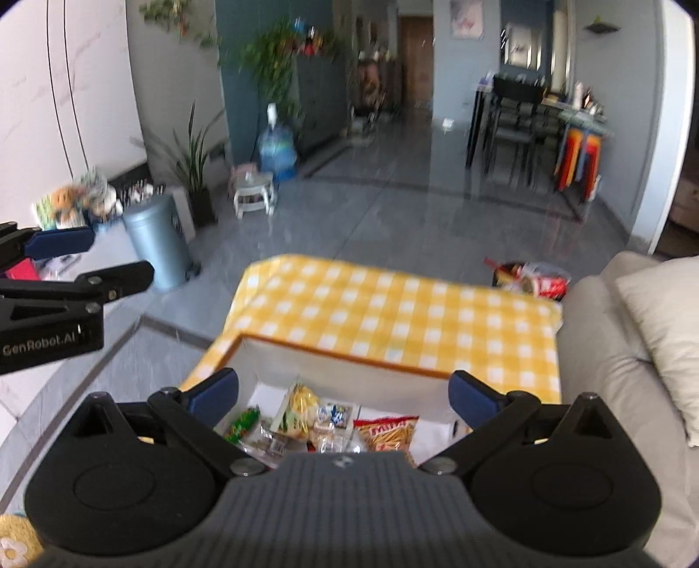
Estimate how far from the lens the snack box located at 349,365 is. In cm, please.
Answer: 37.8 cm
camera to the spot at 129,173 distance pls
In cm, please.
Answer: 137.0 cm
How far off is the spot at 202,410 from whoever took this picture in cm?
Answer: 9.6 cm
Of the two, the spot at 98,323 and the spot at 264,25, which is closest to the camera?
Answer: The spot at 98,323
